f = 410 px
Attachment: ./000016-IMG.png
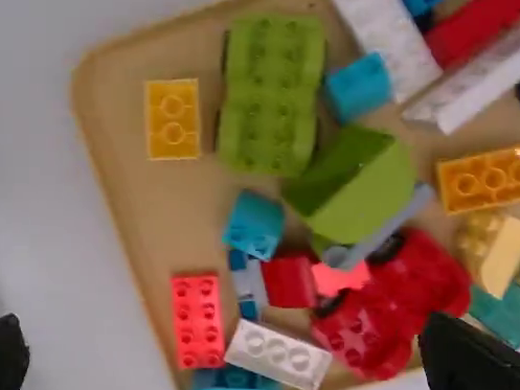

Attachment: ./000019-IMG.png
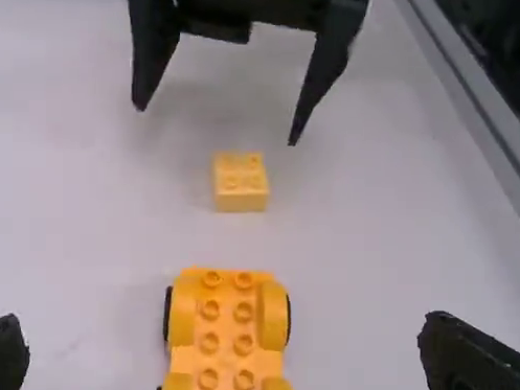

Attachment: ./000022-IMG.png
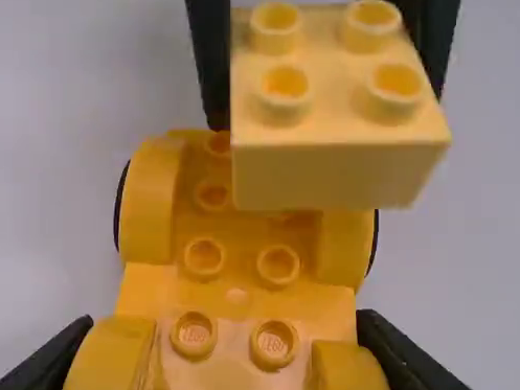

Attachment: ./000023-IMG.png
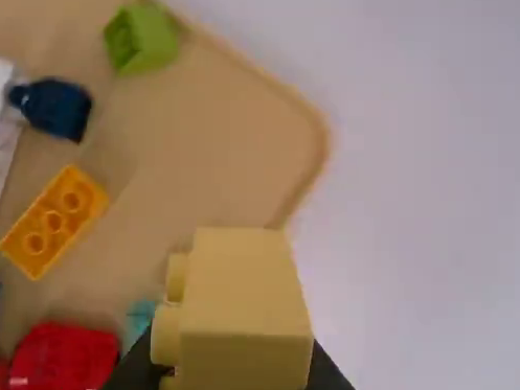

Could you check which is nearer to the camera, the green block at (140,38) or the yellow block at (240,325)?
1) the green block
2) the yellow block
2
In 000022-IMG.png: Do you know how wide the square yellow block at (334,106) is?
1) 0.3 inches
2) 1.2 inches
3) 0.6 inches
2
